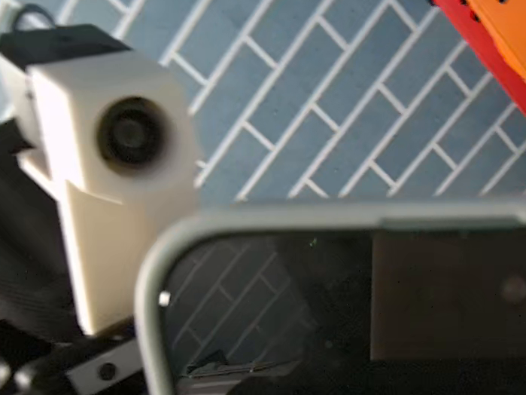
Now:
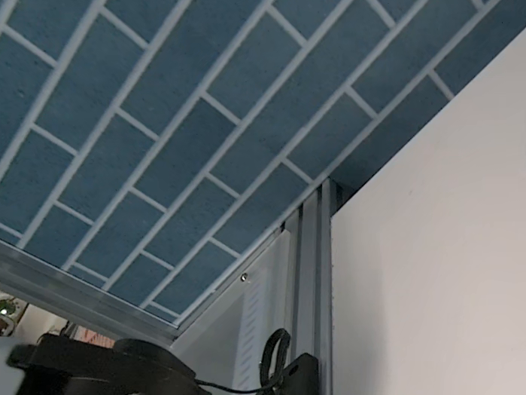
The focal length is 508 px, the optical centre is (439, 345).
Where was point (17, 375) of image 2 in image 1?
moved
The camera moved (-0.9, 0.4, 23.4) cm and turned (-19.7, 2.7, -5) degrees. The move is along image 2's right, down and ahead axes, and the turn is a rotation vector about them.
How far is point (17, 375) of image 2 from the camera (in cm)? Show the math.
Match in image 1: it moved, so can't triangulate
Depth by eye ≈ 21.5 cm
